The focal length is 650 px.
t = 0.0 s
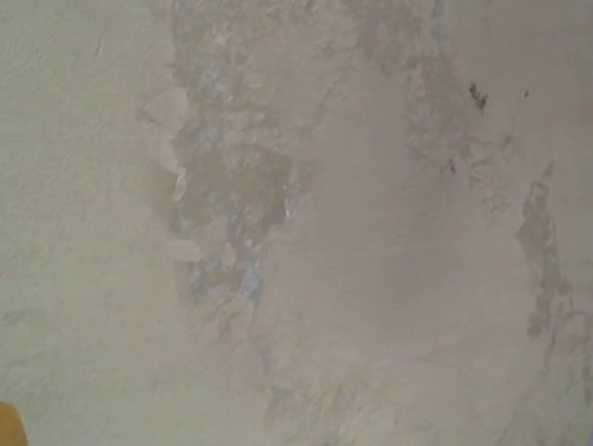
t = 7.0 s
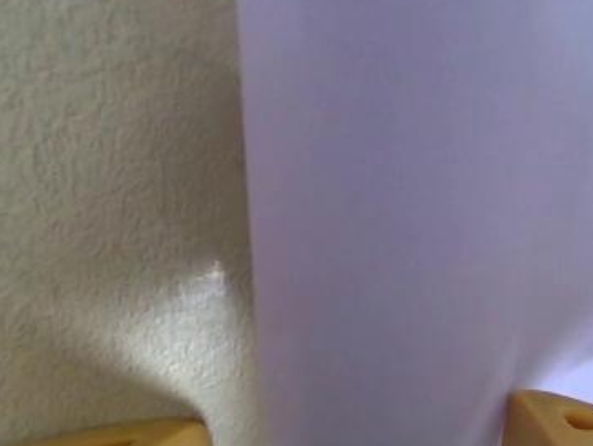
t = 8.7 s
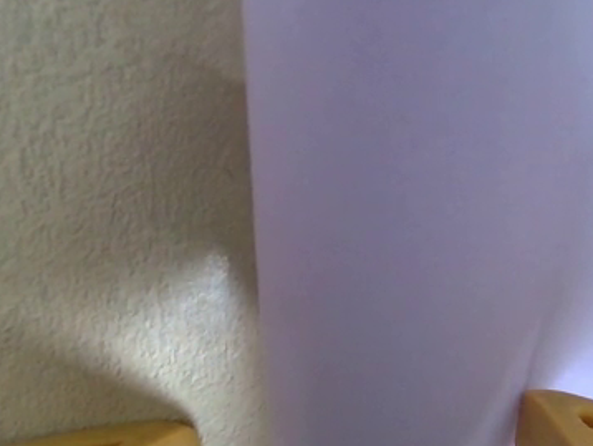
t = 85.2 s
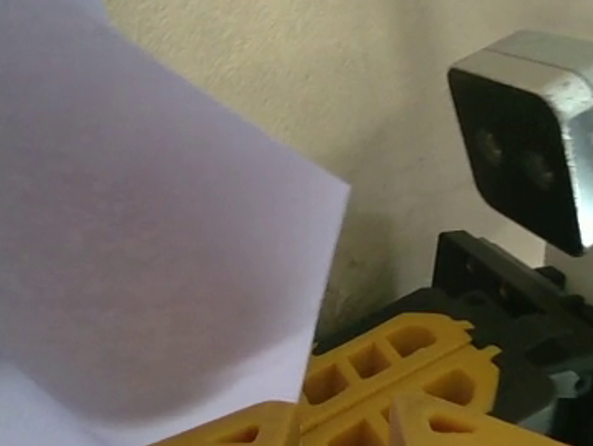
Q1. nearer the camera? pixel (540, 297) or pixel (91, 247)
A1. Of pixel (540, 297) and pixel (91, 247), the shallower in depth is pixel (91, 247).

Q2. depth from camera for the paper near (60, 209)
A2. Measured from the camera, the paper near (60, 209) is 9.2 cm away.

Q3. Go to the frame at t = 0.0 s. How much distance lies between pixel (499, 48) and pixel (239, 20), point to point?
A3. Taking depth into account, pixel (499, 48) and pixel (239, 20) are 30.8 cm apart.

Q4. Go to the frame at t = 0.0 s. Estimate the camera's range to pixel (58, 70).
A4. From the lens, pixel (58, 70) is about 24.2 cm away.

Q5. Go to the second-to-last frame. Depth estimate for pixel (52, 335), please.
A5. Pixel (52, 335) is at a depth of 6.8 cm.

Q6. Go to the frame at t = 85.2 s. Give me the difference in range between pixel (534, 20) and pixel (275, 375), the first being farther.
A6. The depth offset of pixel (534, 20) relative to pixel (275, 375) is 12.9 cm.

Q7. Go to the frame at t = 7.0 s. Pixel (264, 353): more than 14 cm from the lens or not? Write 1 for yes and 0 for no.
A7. 0

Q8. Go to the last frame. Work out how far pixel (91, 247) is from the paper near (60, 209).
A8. The distance separating pixel (91, 247) and the paper near (60, 209) is roughly 0.8 cm.

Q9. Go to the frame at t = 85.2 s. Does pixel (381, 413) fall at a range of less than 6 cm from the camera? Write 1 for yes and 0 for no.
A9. 0

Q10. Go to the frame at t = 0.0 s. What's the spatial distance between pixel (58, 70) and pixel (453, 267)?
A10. Measured in 3D, the distance from pixel (58, 70) to pixel (453, 267) is 32.0 cm.

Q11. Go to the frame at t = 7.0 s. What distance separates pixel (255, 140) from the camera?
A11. Judging by eye, pixel (255, 140) is 6.1 cm from the camera.

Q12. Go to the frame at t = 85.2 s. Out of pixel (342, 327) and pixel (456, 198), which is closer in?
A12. Measured from the camera, the closer of pixel (342, 327) and pixel (456, 198) is pixel (342, 327).

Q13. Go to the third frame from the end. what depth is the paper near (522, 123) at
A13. The scene depth at the paper near (522, 123) is 6.7 cm.

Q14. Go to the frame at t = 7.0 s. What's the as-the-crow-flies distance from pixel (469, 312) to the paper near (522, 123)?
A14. The segment joining pixel (469, 312) and the paper near (522, 123) has a length of 2.5 cm.

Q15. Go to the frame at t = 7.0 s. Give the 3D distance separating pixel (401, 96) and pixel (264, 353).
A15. The real-world distance between pixel (401, 96) and pixel (264, 353) is approximately 3.4 cm.

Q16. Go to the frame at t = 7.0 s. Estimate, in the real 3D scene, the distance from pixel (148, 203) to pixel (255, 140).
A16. The straight-line distance between pixel (148, 203) and pixel (255, 140) is 1.2 cm.

